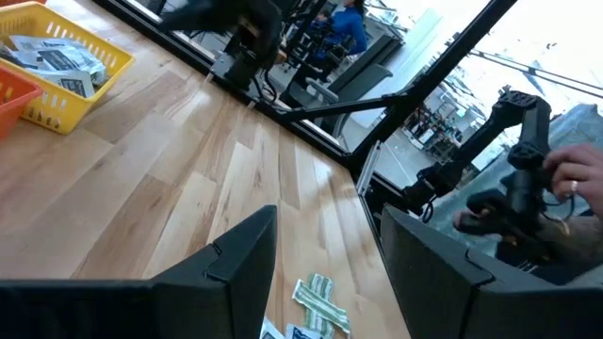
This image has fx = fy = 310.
**The green-striped packet at [335, 314], left or right of the fingertips, and how much?
A) left 0.03 meters
B) right 0.03 meters**
B

**In the approach direction, what's the distance between the fingertips and the green-striped packet at [335, 314]?
A) 0.04 meters
B) 0.18 meters
C) 0.11 meters
D) 0.06 meters**
B

**Compared with the jaws, is the yellow basket at [59, 108] on the left or the right?
A) left
B) right**
A

**What forward advance puts the fingertips level with the yellow basket at [59, 108]?
A) 0.09 meters
B) 0.19 meters**
B

**in gripper frame, up/down to the green-striped packet at [335, 314]?
A) down 0.23 meters
B) up 0.23 meters**
A

